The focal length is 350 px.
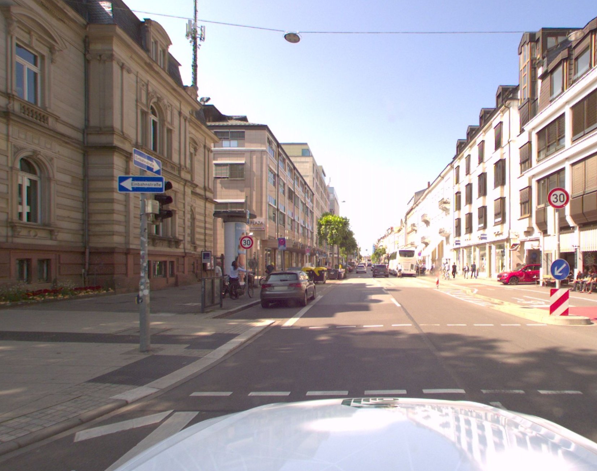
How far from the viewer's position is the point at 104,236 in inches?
715

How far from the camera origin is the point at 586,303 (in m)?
11.6

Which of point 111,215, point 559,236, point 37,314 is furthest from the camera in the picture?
point 559,236

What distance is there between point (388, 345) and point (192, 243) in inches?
944

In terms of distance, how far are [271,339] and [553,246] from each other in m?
21.4

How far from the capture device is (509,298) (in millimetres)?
14292

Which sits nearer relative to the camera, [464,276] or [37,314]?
[37,314]

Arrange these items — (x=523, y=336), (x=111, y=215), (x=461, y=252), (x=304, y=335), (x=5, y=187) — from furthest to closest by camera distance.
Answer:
(x=461, y=252)
(x=111, y=215)
(x=5, y=187)
(x=304, y=335)
(x=523, y=336)

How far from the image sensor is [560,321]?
7990 mm

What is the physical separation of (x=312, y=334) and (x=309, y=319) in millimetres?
2270

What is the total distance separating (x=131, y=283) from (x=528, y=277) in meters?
25.0

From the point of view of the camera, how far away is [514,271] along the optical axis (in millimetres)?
23387

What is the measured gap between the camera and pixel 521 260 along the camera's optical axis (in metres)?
25.4

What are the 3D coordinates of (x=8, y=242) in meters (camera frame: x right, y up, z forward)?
(-10.07, -0.34, 14.88)

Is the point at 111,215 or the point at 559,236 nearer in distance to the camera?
the point at 111,215

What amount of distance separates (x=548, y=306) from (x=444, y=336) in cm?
428

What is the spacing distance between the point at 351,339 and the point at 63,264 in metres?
14.7

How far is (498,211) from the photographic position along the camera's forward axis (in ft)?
92.5

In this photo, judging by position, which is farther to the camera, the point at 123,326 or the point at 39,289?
the point at 39,289

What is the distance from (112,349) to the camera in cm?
693

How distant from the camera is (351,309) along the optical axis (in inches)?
471

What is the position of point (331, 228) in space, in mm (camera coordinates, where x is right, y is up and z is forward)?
(4120, 772, 40165)

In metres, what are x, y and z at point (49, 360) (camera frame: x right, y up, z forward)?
(-3.83, -1.99, 6.31)
